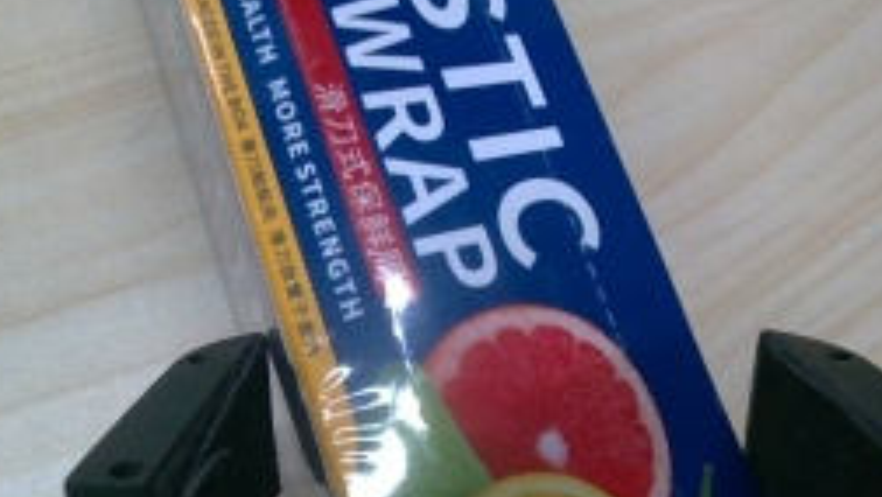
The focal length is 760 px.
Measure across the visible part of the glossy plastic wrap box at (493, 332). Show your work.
True size ≈ 4.0 cm
Opposite edges: (294, 397), (667, 276)
Size in the image = √((667 − 294)² + (397 − 276)²) = 392 px
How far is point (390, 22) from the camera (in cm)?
7.8
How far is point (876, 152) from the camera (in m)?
0.180
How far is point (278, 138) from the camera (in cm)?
7.3
